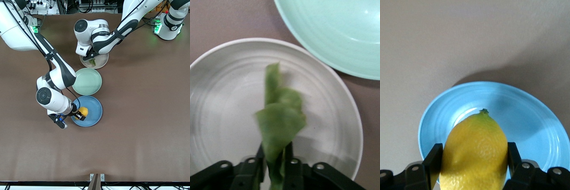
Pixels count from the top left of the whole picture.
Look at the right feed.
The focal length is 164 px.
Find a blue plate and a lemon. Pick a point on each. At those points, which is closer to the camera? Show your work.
Blue plate: pixel (535, 126), depth ≈ 19.5 cm
Lemon: pixel (475, 152), depth ≈ 12.8 cm
Depths: 12.8 < 19.5
Answer: lemon
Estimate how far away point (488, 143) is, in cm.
13.4
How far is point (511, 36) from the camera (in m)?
0.181
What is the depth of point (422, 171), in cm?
10.7
